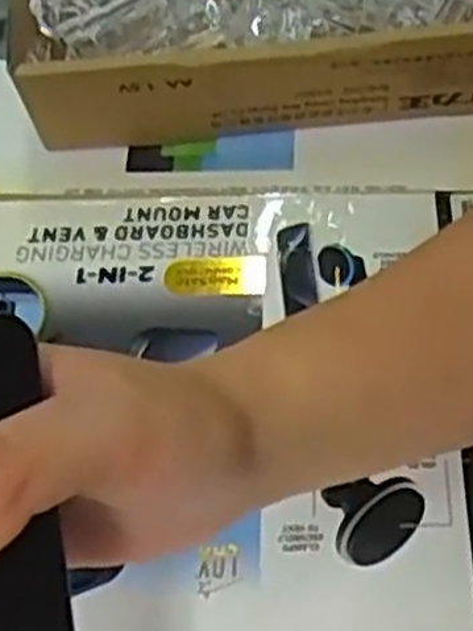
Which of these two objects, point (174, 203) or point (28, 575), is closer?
point (28, 575)

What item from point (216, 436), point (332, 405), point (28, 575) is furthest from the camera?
point (332, 405)

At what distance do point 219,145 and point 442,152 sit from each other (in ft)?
0.339

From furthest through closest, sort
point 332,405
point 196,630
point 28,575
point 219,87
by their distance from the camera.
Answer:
point 219,87
point 196,630
point 332,405
point 28,575

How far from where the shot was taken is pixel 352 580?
0.351 metres

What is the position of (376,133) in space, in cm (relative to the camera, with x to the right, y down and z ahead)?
(6.5, -8.5, 43.6)

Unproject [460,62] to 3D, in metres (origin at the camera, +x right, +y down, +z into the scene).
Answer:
(0.097, -0.110, 0.402)

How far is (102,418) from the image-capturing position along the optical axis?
210 mm

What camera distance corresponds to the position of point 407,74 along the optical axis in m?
0.408

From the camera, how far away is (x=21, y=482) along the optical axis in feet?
0.650

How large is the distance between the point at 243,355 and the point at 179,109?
0.179 meters

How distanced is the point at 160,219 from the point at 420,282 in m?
0.156

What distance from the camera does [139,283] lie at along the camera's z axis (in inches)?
16.41

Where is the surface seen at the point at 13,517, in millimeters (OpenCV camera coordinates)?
(-43, 39, 198)

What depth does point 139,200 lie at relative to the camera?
1.430 feet

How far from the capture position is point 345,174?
1.407 ft

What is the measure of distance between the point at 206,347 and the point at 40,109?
0.411 feet

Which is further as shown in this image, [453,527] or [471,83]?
[471,83]

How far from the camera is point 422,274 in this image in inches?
12.33

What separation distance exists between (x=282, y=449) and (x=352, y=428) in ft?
0.082

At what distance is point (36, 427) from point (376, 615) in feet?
0.608

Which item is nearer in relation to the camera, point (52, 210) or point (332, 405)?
point (332, 405)

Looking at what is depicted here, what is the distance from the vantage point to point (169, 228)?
0.429 m
